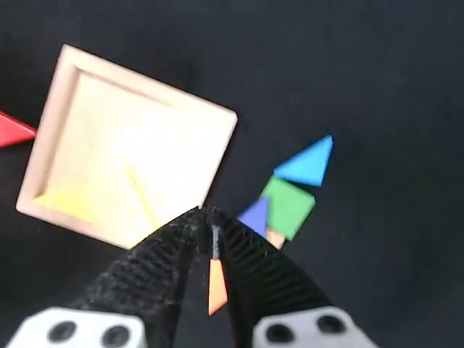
- Can I get the width of the green square?
- 3.8 cm
- how far is it the green square located at column 291, row 203 to the blue triangle located at column 305, row 168
- 2.8 cm
